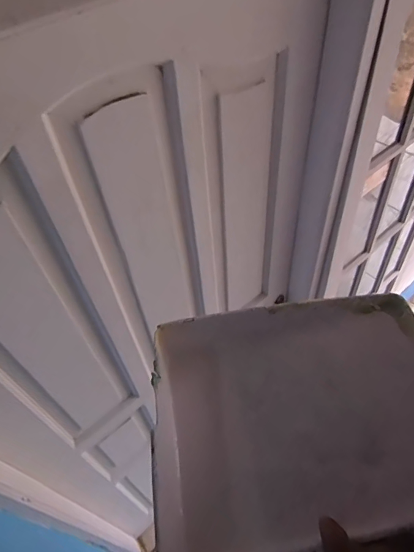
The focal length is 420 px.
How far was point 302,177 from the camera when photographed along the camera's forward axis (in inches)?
41.14

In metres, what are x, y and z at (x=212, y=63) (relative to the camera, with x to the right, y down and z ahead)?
(0.008, -0.298, 0.571)

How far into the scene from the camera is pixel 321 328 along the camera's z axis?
0.569 m

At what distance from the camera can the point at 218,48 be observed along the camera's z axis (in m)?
0.553

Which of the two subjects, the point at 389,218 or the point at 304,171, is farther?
the point at 389,218

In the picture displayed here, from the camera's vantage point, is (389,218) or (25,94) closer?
(25,94)

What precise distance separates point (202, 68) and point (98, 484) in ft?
3.650

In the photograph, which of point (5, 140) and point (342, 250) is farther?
point (342, 250)

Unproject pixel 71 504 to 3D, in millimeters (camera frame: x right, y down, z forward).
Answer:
(-344, 583, 1108)

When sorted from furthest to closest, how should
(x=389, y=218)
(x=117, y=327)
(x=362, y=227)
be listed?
(x=389, y=218)
(x=362, y=227)
(x=117, y=327)

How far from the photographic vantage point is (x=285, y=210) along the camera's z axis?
1.104 metres

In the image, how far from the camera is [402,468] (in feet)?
1.496

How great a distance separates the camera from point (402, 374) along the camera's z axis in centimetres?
52.4

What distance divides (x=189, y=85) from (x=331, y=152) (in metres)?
0.541

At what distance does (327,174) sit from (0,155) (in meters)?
0.809

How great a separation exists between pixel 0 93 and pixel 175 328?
33.8 cm

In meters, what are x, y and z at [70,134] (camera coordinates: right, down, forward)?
(-0.163, -0.169, 0.495)

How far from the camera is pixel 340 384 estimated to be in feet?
1.745

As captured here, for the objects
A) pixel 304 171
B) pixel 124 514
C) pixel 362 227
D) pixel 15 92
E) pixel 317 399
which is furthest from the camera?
pixel 124 514

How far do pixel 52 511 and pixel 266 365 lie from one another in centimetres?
67.5

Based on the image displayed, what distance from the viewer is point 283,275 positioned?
4.031 ft

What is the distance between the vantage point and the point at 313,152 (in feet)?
3.292

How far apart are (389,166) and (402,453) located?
28.45 inches
